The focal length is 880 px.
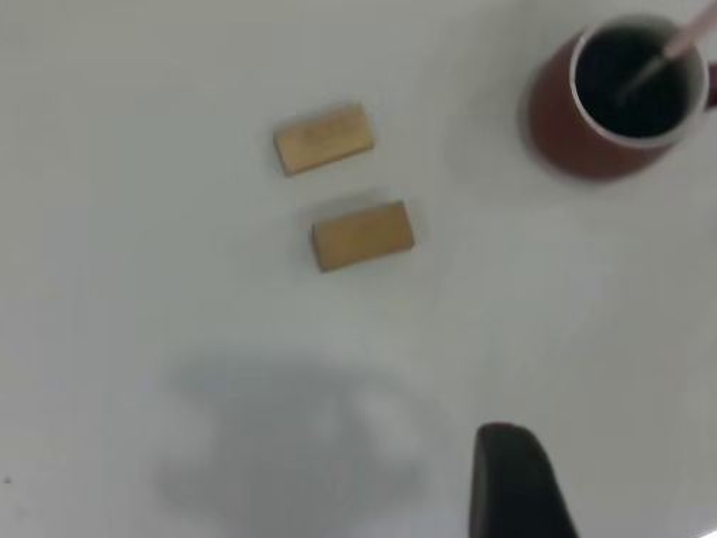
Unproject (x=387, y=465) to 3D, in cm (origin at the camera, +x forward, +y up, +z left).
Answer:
(57.9, -13.0, -1.9)

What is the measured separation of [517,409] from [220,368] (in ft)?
0.655

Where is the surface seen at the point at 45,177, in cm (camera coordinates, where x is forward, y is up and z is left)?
(60.0, 6.3, 21.4)

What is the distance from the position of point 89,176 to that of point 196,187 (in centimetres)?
7.3

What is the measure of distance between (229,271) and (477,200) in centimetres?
17.6

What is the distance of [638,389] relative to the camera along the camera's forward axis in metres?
0.589

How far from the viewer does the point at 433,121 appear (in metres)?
0.611

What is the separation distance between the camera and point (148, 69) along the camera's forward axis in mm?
612

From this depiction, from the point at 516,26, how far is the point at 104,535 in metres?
0.442

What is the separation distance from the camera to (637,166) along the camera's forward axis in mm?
561

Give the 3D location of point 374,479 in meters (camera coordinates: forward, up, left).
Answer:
(0.577, -0.139, -0.010)

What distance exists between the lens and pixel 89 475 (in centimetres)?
57.4

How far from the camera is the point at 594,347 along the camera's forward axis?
593 millimetres

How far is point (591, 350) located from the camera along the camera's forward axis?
59.2 cm

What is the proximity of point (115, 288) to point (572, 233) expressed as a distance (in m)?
0.311

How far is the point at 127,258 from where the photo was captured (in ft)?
1.948

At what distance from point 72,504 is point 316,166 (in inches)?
10.88

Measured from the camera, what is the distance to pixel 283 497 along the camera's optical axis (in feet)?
1.885
